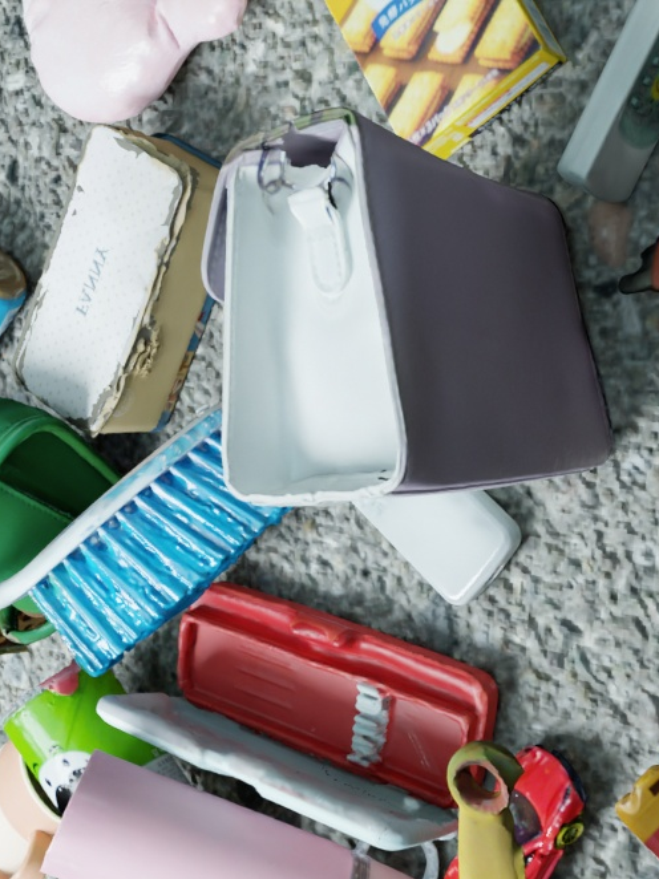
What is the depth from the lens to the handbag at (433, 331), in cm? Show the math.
Edges: (210, 295), (579, 297)
True span across the line of sight ≈ 16.0 cm
Apparent span = √((579 − 210)² + (297 − 295)²) = 369 px
Focal length ≈ 1220 px
Distance = focal length × true span ÷ apparent span = 1220 × 16.0 ÷ 369 = 52.9 cm
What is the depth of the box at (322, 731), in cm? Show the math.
Edges: (100, 700), (453, 834)
True span across the line of sight ≈ 19.9 cm
Apparent span = √((453 − 100)² + (834 − 700)²) = 378 px
Distance = focal length × true span ÷ apparent span = 1220 × 19.9 ÷ 378 = 64.2 cm
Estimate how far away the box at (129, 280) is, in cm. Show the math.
Edges: (178, 141), (79, 428)
True span across the line of sight ≈ 17.6 cm
Apparent span = √((178 − 79)² + (428 − 141)²) = 304 px
Distance = focal length × true span ÷ apparent span = 1220 × 17.6 ÷ 304 = 70.6 cm
